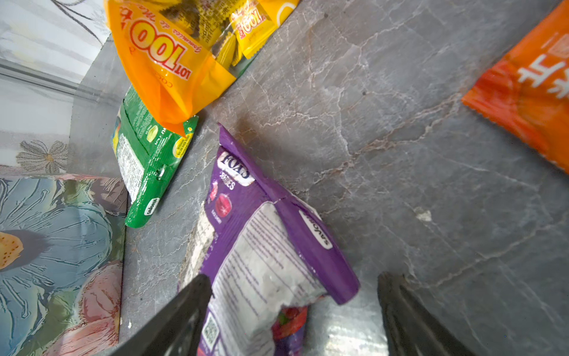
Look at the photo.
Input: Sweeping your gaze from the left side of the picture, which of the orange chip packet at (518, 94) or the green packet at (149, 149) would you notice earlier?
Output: The green packet
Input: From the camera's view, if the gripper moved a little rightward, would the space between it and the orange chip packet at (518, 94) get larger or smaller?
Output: Smaller
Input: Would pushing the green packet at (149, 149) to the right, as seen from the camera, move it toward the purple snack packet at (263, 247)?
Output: Yes
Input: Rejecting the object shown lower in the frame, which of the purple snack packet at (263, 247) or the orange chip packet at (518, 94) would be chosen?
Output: The orange chip packet
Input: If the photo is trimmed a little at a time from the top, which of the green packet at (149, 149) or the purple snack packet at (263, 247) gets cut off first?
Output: The green packet
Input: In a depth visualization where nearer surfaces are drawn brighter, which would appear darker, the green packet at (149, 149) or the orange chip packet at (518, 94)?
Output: The green packet
